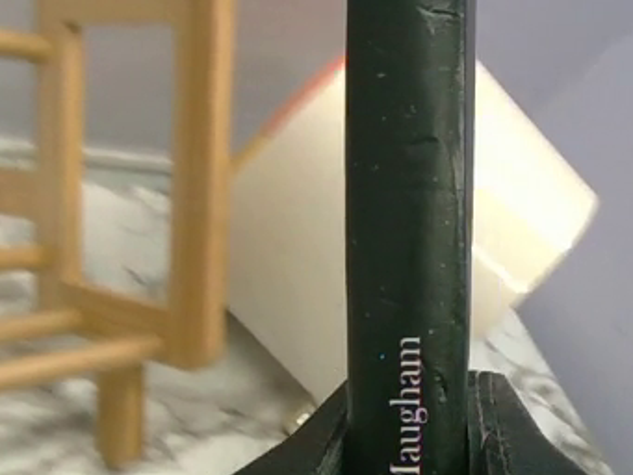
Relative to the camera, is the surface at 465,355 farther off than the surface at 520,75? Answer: No
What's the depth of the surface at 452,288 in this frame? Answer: Approximately 10.6cm
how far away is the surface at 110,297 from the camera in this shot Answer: Approximately 46.2cm
